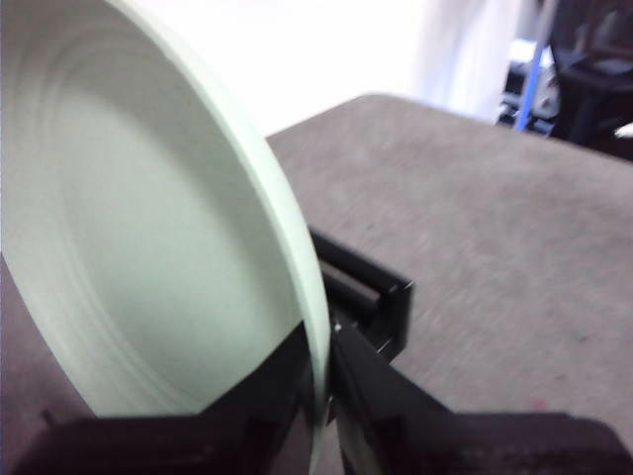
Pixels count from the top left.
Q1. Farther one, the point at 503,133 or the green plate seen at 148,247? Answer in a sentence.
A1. That would be the point at 503,133.

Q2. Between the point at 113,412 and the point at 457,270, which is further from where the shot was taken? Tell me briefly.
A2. The point at 457,270.

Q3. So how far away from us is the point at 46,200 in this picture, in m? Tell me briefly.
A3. About 0.179 m from the camera.

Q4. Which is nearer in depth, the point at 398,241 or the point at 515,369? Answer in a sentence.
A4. The point at 515,369 is nearer.

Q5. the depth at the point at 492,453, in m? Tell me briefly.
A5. About 0.052 m from the camera.

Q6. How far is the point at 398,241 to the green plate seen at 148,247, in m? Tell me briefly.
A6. Looks like 0.385 m.

